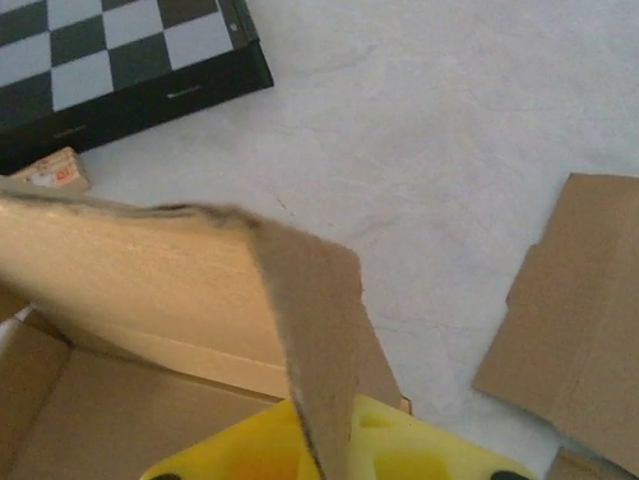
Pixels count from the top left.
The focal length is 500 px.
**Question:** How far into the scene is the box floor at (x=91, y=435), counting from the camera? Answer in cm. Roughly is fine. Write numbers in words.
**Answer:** Twenty-six centimetres.

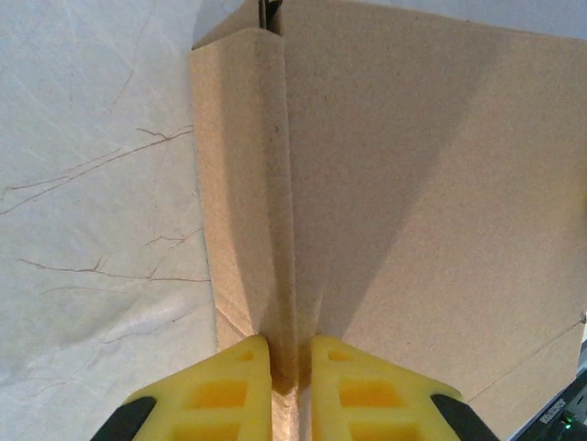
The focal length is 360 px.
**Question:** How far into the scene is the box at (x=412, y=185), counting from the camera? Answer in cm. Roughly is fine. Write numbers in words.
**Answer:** Ten centimetres.

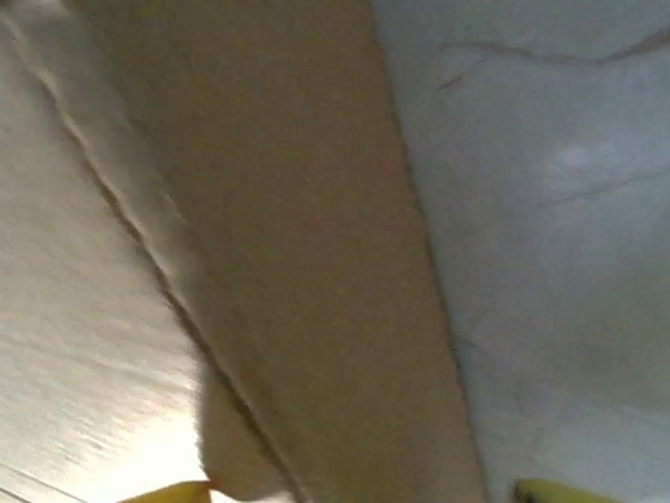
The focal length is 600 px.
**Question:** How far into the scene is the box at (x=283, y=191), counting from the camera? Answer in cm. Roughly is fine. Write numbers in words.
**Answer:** Six centimetres.

